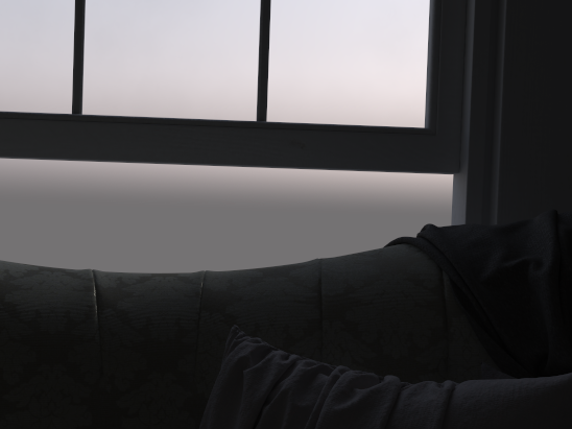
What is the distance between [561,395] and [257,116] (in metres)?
1.13

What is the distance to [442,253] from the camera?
1647mm

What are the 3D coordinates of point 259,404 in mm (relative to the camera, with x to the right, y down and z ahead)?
(-38, 270, 1309)

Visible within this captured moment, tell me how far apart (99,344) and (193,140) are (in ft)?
2.40

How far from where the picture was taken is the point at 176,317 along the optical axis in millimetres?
1559

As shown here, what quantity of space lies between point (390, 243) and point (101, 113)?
760mm

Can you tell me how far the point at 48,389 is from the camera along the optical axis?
145cm

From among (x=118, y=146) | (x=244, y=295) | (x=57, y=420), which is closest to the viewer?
(x=57, y=420)

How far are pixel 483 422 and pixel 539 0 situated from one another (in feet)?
4.07

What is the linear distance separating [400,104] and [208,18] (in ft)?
1.62

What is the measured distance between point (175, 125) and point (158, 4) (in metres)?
0.28

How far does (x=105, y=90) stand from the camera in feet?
6.94

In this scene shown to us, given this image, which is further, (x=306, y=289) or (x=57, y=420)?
(x=306, y=289)

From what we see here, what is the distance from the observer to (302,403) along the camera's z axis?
4.22ft

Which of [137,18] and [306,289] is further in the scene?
[137,18]

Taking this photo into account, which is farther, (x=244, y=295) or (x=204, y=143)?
(x=204, y=143)

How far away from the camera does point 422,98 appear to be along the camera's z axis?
2227mm

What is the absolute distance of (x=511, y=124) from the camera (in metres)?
2.14

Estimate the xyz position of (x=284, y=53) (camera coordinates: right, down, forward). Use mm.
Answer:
(-5, -374, 2177)

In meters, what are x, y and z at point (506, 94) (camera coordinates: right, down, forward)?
(0.49, -0.27, 2.14)

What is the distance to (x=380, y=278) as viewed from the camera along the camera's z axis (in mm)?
1626

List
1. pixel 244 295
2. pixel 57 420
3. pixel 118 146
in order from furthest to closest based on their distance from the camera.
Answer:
pixel 118 146 > pixel 244 295 > pixel 57 420

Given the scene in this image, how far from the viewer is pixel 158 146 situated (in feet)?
6.92
